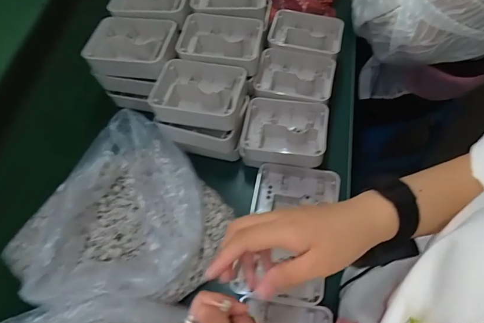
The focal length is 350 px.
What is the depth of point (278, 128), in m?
0.546
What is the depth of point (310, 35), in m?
0.642
